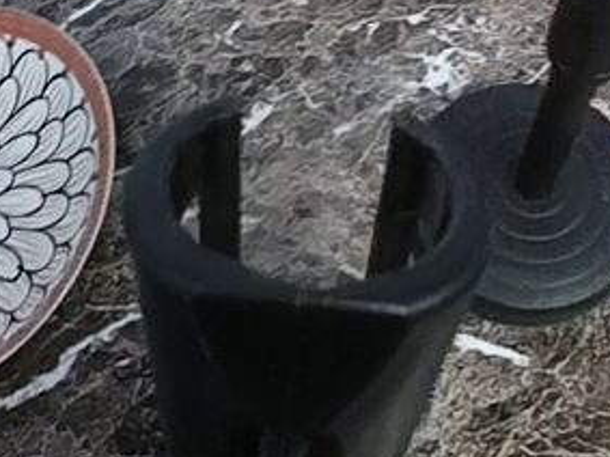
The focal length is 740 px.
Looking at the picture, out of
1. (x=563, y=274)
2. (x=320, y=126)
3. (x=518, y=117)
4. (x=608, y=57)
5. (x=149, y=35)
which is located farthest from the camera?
(x=149, y=35)

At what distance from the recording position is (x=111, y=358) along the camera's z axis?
305 mm

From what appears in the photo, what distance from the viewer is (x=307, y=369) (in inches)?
2.83

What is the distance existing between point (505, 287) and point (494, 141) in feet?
0.209

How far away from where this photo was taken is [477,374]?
28.8 cm

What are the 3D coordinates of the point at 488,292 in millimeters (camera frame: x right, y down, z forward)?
(72, 26, 286)

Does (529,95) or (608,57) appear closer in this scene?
(608,57)

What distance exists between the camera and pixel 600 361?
28.4 centimetres

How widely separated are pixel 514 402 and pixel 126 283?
0.171 m

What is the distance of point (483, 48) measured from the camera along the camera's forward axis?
0.348m

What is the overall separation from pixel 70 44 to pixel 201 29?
73 mm

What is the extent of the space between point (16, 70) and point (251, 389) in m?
0.321

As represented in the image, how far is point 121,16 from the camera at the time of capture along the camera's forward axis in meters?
0.378

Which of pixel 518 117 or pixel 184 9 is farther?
pixel 184 9

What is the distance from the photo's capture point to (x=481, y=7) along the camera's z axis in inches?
14.03

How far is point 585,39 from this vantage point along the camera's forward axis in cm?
19.2

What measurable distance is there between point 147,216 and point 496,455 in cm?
23.6

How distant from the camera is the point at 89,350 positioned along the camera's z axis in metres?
0.307

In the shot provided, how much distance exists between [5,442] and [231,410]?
26.0 centimetres

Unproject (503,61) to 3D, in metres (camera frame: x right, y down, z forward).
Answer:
(0.097, -0.079, 0.343)

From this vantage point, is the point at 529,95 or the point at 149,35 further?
the point at 149,35

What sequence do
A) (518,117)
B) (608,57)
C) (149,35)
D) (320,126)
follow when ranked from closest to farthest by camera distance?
(608,57) → (518,117) → (320,126) → (149,35)

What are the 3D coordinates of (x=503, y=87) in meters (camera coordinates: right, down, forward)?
(0.090, -0.062, 0.322)
